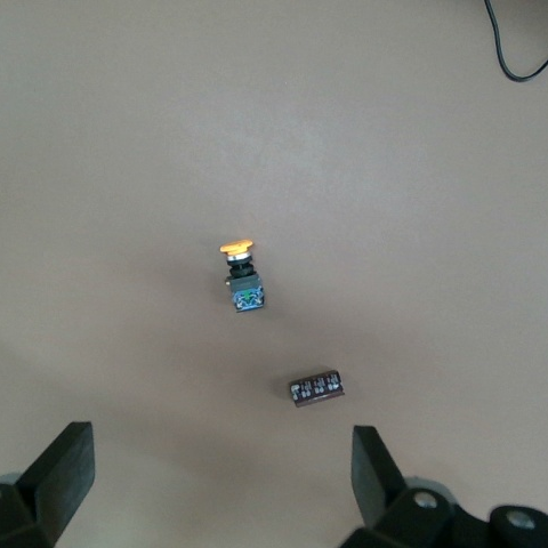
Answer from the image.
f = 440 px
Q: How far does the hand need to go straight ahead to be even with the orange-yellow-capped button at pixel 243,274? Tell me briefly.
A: Estimated 14.2 inches.
